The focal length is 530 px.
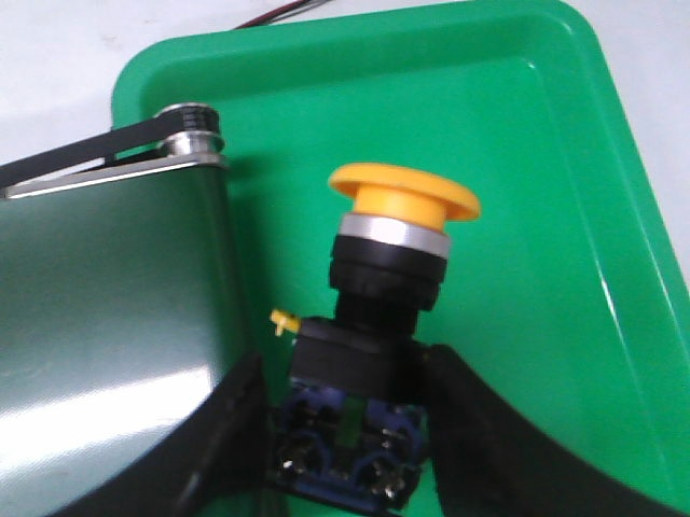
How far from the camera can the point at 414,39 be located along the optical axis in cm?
29.7

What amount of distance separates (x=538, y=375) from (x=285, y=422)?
20.1cm

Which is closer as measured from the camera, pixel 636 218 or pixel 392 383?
pixel 392 383

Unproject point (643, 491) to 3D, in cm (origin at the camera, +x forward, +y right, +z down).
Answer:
(27.0, 15.0, 12.4)

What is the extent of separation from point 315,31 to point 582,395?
240 millimetres

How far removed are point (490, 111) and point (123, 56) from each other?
0.704 feet

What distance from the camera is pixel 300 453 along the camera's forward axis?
11.2cm

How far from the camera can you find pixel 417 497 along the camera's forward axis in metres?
0.257

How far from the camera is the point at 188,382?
195mm

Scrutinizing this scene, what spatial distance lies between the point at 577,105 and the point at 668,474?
20.3cm

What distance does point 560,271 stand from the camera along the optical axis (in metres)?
0.295

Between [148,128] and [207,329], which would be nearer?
[207,329]

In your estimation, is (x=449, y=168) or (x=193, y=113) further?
(x=449, y=168)

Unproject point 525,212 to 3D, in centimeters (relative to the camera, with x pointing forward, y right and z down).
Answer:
(30.3, 10.1, -2.0)

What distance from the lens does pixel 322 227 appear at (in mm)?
287

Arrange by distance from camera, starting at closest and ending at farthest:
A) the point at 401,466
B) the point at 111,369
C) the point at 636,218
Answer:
the point at 401,466, the point at 111,369, the point at 636,218

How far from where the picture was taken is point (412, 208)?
123 mm

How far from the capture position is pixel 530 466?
70 millimetres

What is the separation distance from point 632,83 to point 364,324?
30.4 cm

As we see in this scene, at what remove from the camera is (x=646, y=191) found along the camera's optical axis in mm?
279

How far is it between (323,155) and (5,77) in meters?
0.178

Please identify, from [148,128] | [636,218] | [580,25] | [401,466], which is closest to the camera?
[401,466]

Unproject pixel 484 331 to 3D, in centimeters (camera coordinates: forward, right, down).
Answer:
(28.2, 7.2, 4.5)
